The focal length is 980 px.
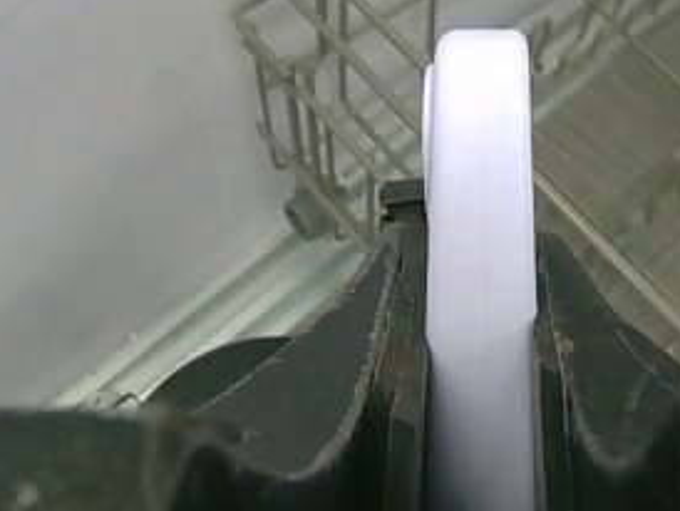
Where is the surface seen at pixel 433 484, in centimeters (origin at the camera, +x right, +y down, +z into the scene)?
(0.9, 2.2, 9.8)

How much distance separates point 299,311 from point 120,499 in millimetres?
525

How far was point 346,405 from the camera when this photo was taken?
0.09 metres

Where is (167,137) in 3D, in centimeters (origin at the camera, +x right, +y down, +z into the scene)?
(-7.9, -5.6, 46.9)

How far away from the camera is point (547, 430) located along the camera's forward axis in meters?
0.09

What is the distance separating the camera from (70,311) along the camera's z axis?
52.2 cm

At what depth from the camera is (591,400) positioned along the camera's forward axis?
83mm

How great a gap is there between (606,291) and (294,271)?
17.8 centimetres

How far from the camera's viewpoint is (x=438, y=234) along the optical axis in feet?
0.35

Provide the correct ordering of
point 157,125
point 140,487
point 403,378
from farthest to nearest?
point 157,125
point 403,378
point 140,487

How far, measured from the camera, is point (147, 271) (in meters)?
0.54

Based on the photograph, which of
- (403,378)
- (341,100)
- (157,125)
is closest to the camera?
(403,378)

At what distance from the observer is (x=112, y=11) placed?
1.274ft

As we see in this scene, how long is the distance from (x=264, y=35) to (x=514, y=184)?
1.195ft

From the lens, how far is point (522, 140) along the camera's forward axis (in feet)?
0.36

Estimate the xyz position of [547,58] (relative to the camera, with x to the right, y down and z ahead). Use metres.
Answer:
(0.130, -0.124, 0.599)

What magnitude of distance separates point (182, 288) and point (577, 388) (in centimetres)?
50.1

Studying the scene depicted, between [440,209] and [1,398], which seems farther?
[1,398]

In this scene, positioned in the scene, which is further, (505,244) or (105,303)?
(105,303)

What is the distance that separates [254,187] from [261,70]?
0.10 meters

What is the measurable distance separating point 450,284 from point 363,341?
1.1 cm

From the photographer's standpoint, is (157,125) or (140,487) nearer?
(140,487)

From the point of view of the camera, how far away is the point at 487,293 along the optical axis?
0.10 metres
